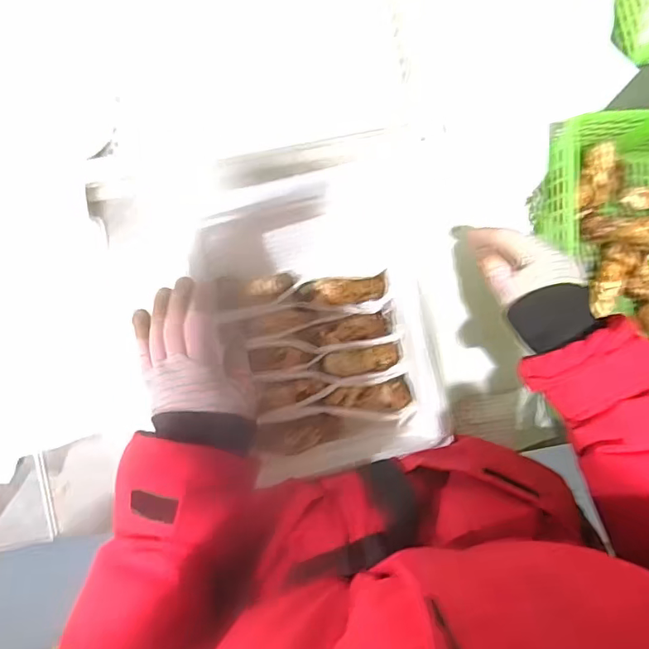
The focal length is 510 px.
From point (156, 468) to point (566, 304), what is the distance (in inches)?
14.23

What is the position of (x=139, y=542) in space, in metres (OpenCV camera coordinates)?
(-0.133, 0.157, 0.369)

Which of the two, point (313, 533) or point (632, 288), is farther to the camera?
point (632, 288)

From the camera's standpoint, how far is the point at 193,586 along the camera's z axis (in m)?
0.37

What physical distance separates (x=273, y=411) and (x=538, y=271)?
0.942 ft

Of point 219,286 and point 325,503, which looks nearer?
point 325,503

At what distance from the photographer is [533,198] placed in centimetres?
61.1

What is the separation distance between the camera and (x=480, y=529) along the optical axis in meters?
0.38

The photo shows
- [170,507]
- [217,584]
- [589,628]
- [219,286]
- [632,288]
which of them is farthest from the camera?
[632,288]

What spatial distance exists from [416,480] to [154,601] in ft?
0.69

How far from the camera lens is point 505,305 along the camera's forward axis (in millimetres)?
460

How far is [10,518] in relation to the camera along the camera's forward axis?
61.2 centimetres

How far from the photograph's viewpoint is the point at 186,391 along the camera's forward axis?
0.41 m

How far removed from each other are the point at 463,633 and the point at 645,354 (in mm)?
292

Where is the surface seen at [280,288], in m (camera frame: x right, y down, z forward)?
(-0.046, -0.038, 0.537)

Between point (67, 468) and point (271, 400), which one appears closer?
point (271, 400)

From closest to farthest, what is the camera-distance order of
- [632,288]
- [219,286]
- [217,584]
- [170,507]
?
1. [170,507]
2. [217,584]
3. [219,286]
4. [632,288]

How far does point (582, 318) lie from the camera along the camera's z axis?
44.0 centimetres

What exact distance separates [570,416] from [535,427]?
0.612 feet

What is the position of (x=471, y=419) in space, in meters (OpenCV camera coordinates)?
(0.172, 0.111, 0.601)

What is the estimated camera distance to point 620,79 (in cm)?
62.9

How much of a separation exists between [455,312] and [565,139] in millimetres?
215

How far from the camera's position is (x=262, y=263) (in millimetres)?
555
